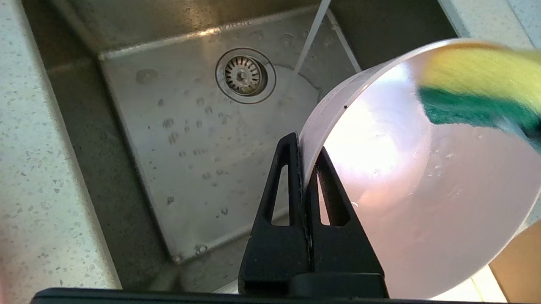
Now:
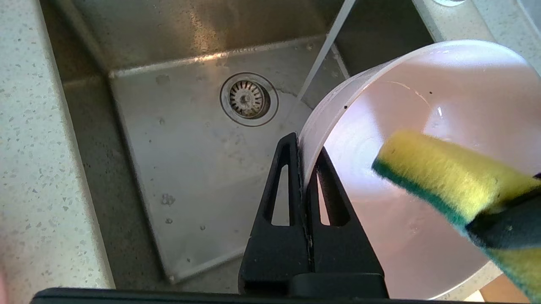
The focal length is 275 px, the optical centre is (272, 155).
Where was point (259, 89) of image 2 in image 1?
[256, 64]
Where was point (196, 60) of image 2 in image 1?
[188, 37]
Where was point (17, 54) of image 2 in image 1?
out of view
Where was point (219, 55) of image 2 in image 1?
[211, 30]
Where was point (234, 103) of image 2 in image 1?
[230, 80]
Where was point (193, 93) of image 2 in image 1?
[187, 72]
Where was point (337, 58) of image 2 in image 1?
[336, 29]
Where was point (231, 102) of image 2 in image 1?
[227, 80]
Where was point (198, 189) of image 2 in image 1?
[197, 170]
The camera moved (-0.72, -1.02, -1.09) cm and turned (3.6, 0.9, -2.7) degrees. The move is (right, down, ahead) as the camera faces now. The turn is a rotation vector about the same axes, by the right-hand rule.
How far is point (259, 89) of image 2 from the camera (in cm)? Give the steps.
Same point in image 1: (256, 64)
Lens distortion: small
Without the rotation = (256, 64) rotated by (-3.6, -0.9, 2.7) degrees = (256, 82)
Shift in y = 82 - 89 = -7 px, too small to triangulate
Depth by eye ≈ 55.6 cm
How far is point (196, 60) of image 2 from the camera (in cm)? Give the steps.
Same point in image 1: (188, 37)
Lens distortion: small
Without the rotation = (188, 37) rotated by (-3.6, -0.9, 2.7) degrees = (191, 53)
Shift in y = 53 - 60 = -7 px, too small to triangulate
Depth by eye ≈ 52.8 cm
